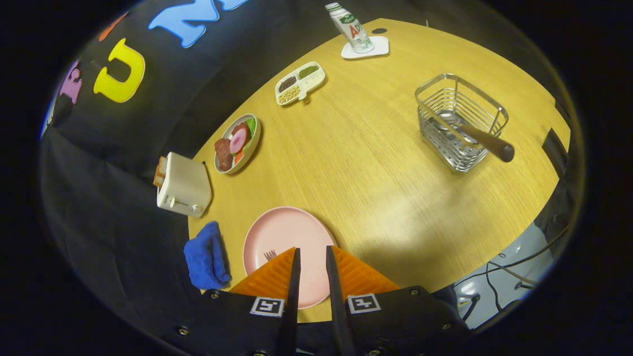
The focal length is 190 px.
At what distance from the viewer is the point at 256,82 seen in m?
0.600

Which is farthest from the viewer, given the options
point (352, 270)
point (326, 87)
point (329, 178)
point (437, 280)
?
point (326, 87)

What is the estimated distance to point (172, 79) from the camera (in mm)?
433

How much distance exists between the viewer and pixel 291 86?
473 millimetres

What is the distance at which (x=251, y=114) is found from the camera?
482 mm

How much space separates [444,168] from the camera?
207 mm

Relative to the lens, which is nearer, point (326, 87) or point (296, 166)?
point (296, 166)

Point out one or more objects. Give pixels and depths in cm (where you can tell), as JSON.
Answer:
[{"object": "pink plate", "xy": [285, 231], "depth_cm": 29.1}, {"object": "wooden table", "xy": [364, 152], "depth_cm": 28.4}, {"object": "crumpled blue cloth", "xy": [205, 261], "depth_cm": 31.7}, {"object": "divided tray", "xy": [300, 83], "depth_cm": 45.9}, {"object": "wire cutlery holder", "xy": [460, 121]}, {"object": "cream toaster", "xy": [184, 185], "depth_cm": 41.2}]

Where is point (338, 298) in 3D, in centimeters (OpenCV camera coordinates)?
(1.1, 6.9, 7.3)

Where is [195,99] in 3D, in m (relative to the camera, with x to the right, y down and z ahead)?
(-0.469, -0.350, 0.551)

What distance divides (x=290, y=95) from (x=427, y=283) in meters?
0.529

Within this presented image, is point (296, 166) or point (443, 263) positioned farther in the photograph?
point (296, 166)

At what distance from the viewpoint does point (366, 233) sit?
232 millimetres

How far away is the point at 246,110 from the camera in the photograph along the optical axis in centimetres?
60.4

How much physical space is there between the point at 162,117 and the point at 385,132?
2.672 ft

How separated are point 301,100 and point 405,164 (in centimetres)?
32.9

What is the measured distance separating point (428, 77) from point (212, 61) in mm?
672

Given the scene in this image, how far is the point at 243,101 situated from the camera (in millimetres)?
650
